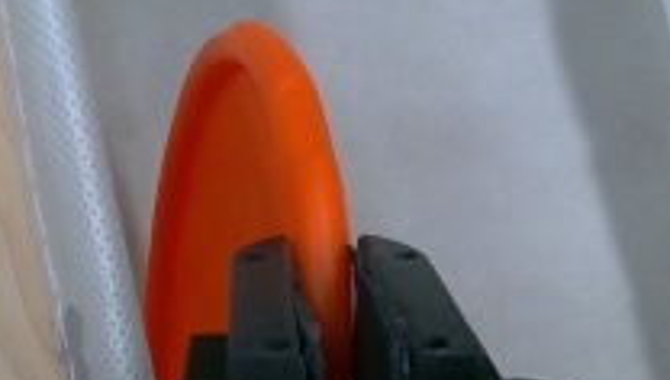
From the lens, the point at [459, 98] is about 31cm away.
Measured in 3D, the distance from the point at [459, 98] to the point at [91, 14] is 15cm.
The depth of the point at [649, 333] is 31cm.
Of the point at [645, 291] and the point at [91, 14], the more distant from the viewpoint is the point at [645, 291].
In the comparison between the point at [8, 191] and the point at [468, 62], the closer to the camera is the point at [8, 191].
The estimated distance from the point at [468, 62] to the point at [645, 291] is 13cm.
